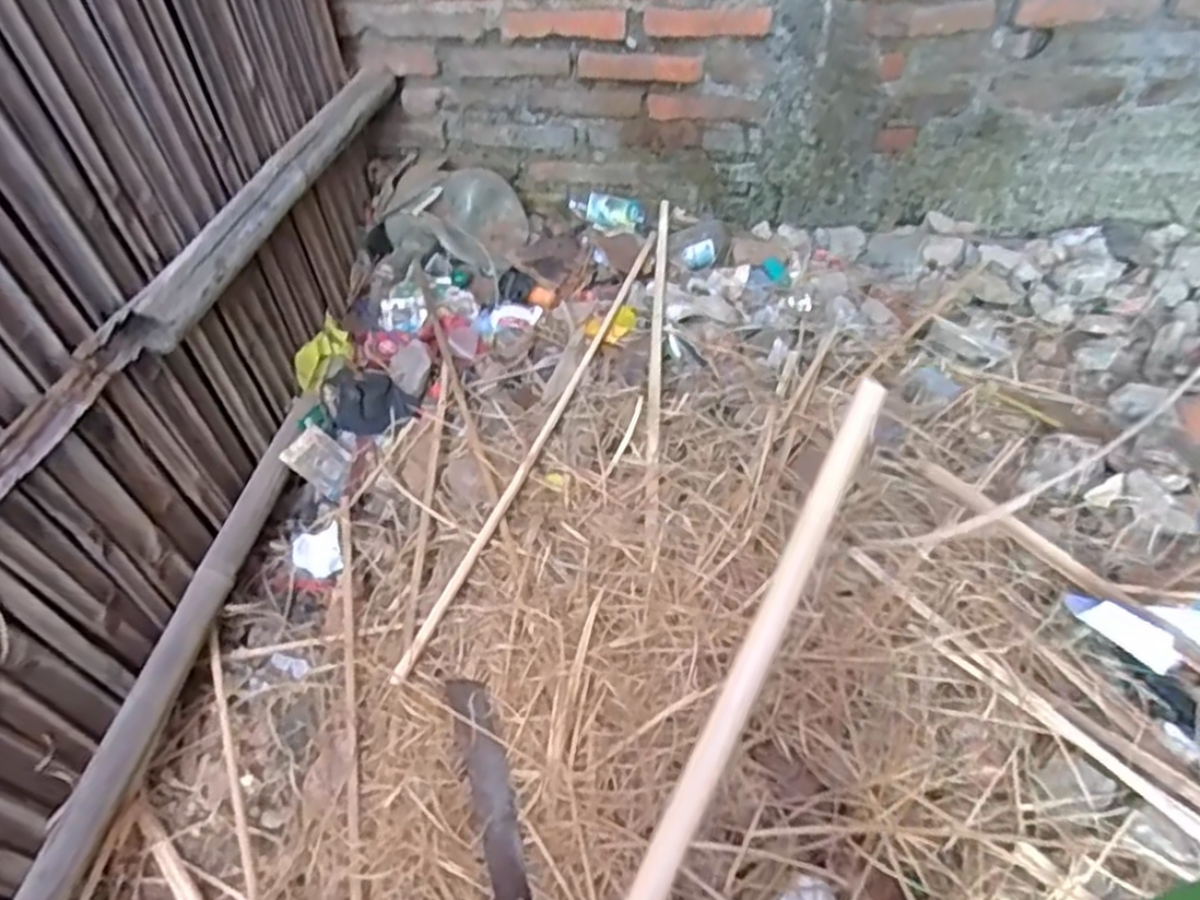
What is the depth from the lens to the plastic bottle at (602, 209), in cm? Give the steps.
Edge pixels: (567, 205), (645, 220)
Physical size across the line of sight ≈ 14.9 cm
Size in pixels = √((645 - 567)² + (220 - 205)²) = 79 px
Focal length ≈ 780 px
Distance = focal length × physical size / size in pixels = 780 × 14.9 / 79 = 147.1 cm
